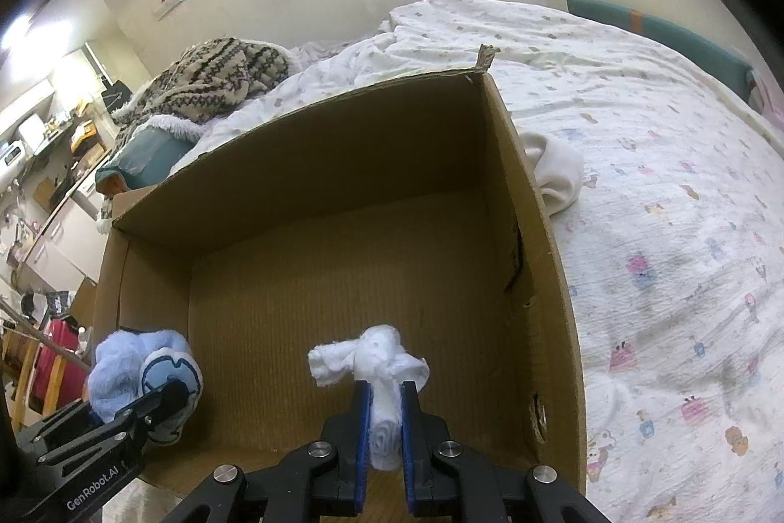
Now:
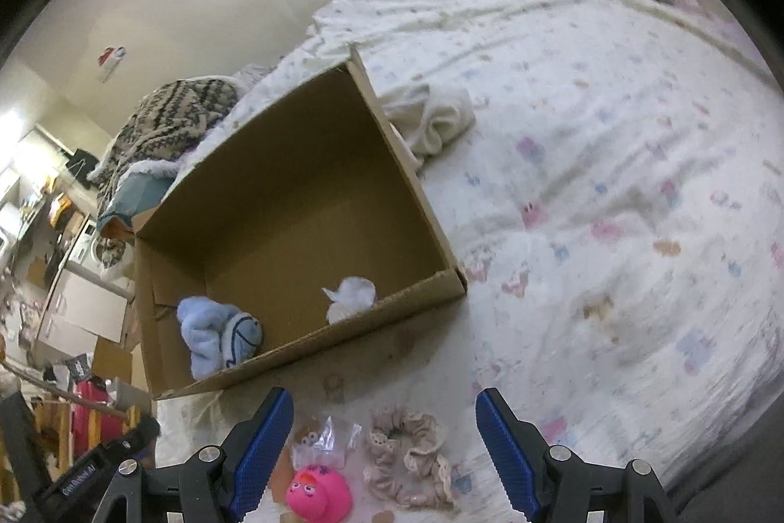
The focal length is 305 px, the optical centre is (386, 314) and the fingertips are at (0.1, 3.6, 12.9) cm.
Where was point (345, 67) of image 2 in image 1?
[480, 79]
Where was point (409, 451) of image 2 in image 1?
out of view
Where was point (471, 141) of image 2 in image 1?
[572, 229]
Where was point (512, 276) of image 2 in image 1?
[592, 449]
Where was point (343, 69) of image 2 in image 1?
[475, 80]
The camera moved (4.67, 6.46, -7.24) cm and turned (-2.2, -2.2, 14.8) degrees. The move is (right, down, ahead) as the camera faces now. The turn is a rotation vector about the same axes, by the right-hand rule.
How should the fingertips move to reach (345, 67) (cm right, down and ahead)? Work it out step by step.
Same point in image 1: (480, 79)
Lens distortion: too large to triangulate
Estimated depth ≈ 16.8 cm
Right of the camera ≈ -3.0 cm
Down from the camera ≈ -18.1 cm
Offset = (right, down, depth) - fingertips = (-3.0, -18.1, 16.8) - (0.1, 3.6, 12.9) = (-3.1, -21.7, 3.9) cm
Would closing now pinch that exact spot? no
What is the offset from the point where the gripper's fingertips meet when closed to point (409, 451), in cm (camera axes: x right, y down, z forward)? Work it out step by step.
Same point in image 1: out of view, so can't triangulate
Estimated depth ≈ 16.5 cm
Right of the camera ≈ 1.3 cm
Down from the camera ≈ 8.0 cm
Offset = (right, down, depth) - fingertips = (1.3, 8.0, 16.5) - (0.1, 3.6, 12.9) = (1.2, 4.4, 3.6) cm
Would closing now pinch that exact spot? no
